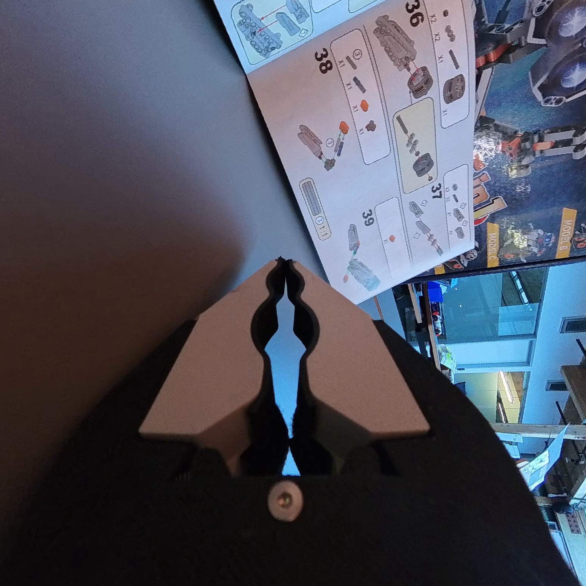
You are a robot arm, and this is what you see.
Check the photo: how much farther is the dark kit box at (x=563, y=91) than point (x=231, y=565) (centimetres)? Just the number.
=> 13.6
How far is the open instruction booklet at (x=379, y=103) from where the picture was taken (centimetres)? Just the number.
=> 17.9
Estimate how far from the lens the plain grey tabletop at (x=85, y=123) is. I need it in centimetres. Just the number.
=> 8.2
